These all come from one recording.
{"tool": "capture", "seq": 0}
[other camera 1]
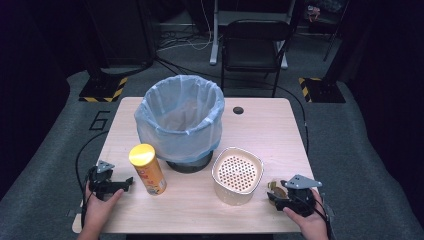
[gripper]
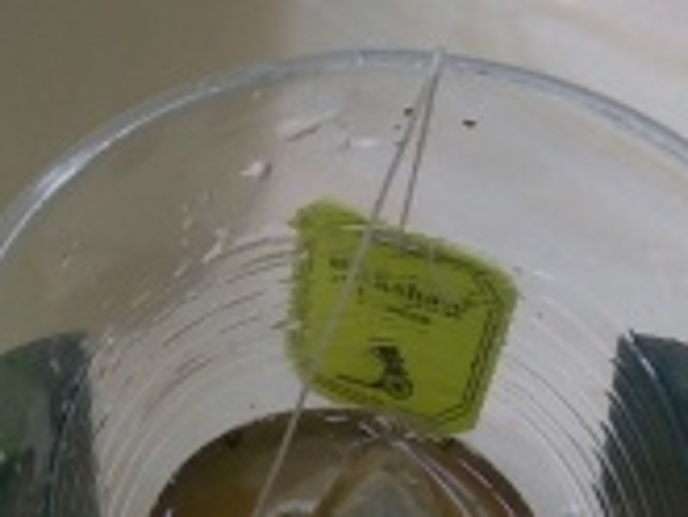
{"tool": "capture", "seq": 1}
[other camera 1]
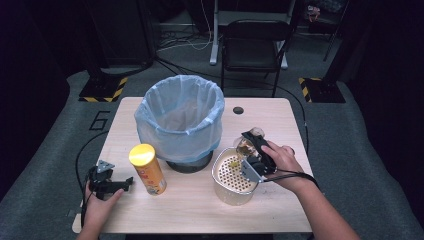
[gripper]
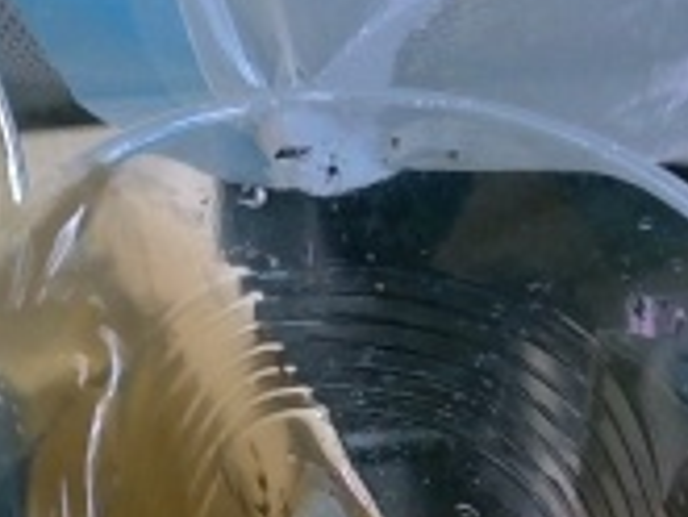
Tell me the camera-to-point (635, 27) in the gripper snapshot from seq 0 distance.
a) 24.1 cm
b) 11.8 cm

a

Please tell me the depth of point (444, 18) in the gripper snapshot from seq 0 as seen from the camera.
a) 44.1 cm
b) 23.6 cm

b

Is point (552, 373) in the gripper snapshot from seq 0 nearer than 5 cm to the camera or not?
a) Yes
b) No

b

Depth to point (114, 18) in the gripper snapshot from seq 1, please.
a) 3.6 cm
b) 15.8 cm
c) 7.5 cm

b

